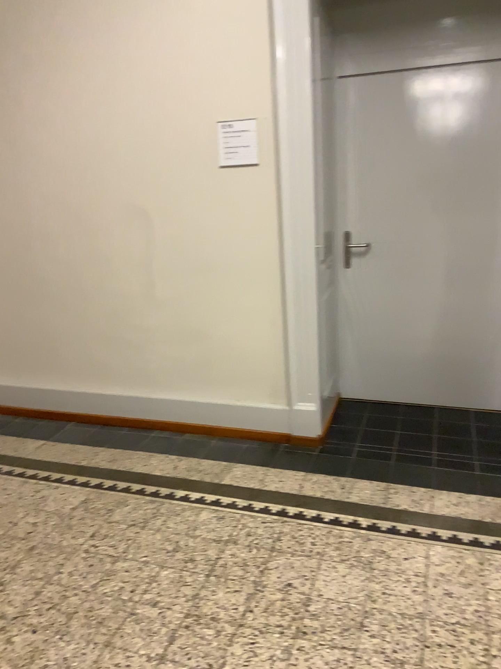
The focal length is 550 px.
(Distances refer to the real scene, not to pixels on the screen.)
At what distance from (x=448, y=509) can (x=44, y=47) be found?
3.12 metres

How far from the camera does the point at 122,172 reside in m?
3.04

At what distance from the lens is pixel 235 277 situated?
3004mm

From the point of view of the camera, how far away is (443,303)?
10.9 ft

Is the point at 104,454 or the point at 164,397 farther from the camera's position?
the point at 164,397

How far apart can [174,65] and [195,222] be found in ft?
2.57

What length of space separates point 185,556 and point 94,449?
115cm

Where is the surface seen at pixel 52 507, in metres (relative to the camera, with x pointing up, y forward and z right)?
(-0.87, 2.66, -0.95)

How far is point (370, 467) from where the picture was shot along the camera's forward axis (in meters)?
2.82

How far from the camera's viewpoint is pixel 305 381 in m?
3.16

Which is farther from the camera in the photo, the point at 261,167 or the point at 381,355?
the point at 381,355

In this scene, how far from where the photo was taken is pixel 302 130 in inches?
106

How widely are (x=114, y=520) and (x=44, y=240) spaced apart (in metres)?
1.76

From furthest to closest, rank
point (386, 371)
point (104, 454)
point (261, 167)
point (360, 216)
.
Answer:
1. point (386, 371)
2. point (360, 216)
3. point (104, 454)
4. point (261, 167)

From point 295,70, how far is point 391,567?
219 cm

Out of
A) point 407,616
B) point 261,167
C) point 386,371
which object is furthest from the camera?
point 386,371

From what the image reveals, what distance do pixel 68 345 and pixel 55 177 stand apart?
40.5 inches

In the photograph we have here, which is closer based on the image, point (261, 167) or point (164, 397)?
point (261, 167)

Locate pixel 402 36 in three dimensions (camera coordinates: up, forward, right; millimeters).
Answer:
(1561, 2971, 820)

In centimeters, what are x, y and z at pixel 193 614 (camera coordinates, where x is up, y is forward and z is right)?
(-102, 197, -20)

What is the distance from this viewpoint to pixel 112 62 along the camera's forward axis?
2898 millimetres

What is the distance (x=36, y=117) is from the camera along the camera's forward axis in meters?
3.13

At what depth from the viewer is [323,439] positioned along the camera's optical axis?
3154 mm
